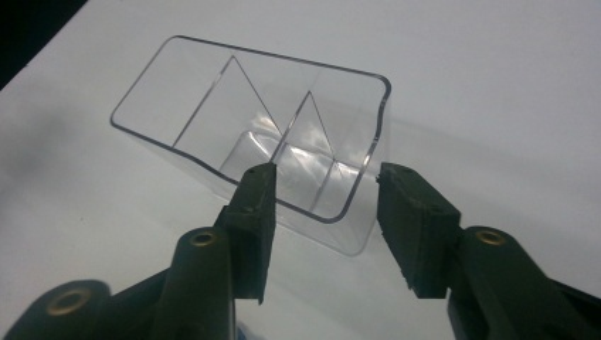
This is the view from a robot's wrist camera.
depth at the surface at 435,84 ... 231 mm
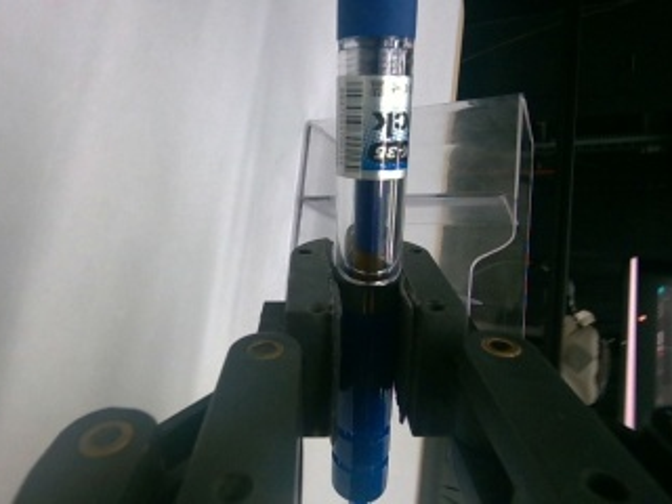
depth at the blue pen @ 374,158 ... 79 mm
